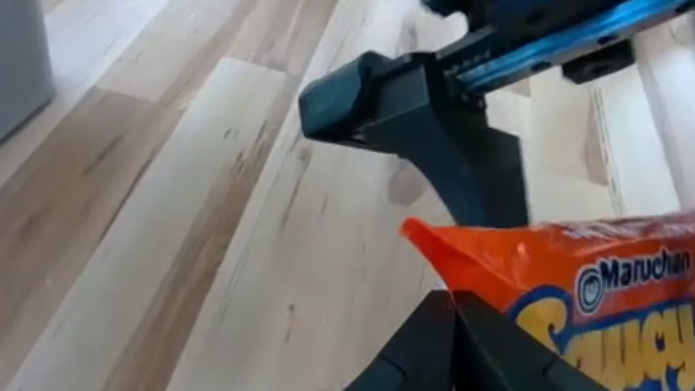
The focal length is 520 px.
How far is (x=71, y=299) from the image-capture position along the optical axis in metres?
0.187

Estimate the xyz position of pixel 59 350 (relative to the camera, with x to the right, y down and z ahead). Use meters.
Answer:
(-0.092, 0.050, 0.174)

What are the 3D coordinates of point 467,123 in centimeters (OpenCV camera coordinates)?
(3.8, -2.3, 16.3)

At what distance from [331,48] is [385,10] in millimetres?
66

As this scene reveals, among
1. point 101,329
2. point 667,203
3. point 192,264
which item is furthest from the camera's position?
point 667,203

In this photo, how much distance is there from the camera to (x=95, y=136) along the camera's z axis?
23.8cm

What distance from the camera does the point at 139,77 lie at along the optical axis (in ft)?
0.880

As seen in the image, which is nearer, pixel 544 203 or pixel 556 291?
pixel 556 291

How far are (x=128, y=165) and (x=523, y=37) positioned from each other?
0.168 m

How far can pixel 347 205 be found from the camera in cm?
23.4

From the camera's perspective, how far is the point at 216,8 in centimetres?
31.9

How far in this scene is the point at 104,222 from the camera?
20.9 cm

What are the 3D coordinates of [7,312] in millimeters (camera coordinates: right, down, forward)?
(-111, 39, 181)

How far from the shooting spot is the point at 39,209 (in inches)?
8.21

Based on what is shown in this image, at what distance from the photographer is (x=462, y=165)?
0.153 m

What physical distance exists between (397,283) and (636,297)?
0.106m

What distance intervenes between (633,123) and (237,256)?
0.261m

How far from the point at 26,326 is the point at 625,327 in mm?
181

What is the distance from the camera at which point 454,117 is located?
0.520 ft

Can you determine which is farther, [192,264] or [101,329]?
[192,264]

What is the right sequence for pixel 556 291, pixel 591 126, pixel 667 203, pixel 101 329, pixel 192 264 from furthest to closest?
pixel 591 126 → pixel 667 203 → pixel 192 264 → pixel 101 329 → pixel 556 291

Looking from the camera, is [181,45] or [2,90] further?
[181,45]

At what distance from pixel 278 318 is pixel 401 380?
133 mm
